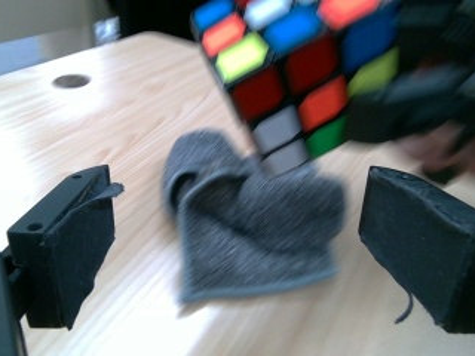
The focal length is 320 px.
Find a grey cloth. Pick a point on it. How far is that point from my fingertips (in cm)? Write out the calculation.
Where the fingertips would meet: at (233, 196), depth: about 11.2 cm
Grey cloth: at (254, 223), depth: about 21.8 cm
Ahead = object depth - fingertip depth = 21.8 - 11.2 = 10.6 cm
Right of the fingertips: about 2.4 cm
Down from the fingertips: about 2.5 cm
Total distance = sqrt(ahead^2 + right^2 + down^2) = sqrt(10.6^2 + 2.4^2 + 2.5^2) = 11.2 cm
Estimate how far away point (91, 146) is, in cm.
33.0
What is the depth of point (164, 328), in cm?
19.2
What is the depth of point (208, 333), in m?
0.192
